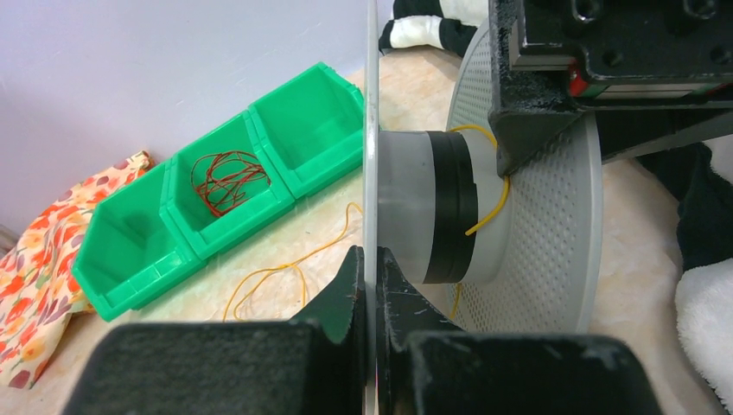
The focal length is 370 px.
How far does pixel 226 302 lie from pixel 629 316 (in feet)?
1.128

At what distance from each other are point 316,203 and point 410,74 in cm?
25.9

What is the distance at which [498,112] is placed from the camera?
3.56 inches

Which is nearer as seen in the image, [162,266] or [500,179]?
[500,179]

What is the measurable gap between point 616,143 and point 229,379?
13.8 centimetres

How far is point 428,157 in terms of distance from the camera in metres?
0.163

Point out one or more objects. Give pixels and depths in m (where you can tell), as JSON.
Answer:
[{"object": "thin yellow cable", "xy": [291, 264]}, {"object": "hub", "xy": [423, 207], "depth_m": 0.157}]

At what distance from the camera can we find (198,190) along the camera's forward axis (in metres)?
0.480

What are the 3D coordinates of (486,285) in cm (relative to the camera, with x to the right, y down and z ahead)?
(5.4, 3.7, 17.8)

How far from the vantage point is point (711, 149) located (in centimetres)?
20.3

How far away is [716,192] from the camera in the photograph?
0.196 meters

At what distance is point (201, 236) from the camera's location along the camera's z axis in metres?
0.400

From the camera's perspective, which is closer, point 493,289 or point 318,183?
point 493,289

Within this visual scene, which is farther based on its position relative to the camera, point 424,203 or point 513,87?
point 424,203

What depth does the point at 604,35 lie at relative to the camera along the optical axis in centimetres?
7.2

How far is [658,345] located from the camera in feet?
0.672

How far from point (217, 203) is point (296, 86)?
19.3 centimetres

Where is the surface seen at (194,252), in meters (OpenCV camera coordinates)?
(-0.192, 0.048, 0.399)
